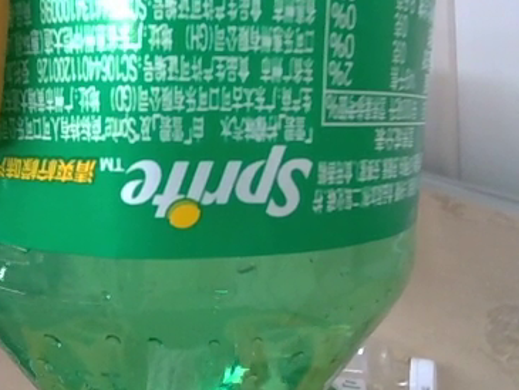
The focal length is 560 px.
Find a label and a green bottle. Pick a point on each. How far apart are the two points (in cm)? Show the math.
Label: at (219, 56), depth ≈ 4.5 cm
Green bottle: at (184, 211), depth ≈ 4.8 cm
Difference in the image plane ≈ 1.3 cm
Depth difference = 4.8 - 4.5 = 0.3 cm
Distance = √(difference in the image plane² + depth difference²) = √(1.3² + 0.3²) = 1.3 cm
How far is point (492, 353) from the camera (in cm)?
47.7
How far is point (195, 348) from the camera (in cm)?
5.4
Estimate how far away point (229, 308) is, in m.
0.05
